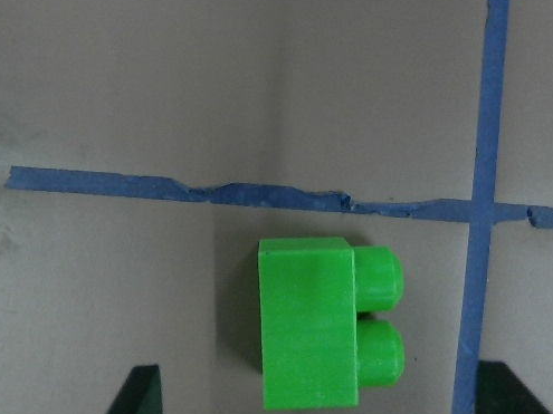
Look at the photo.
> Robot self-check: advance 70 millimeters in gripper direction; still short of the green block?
no
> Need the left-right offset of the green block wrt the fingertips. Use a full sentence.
Relative to the jaws, the side-to-side position of the green block is 5 millimeters right.
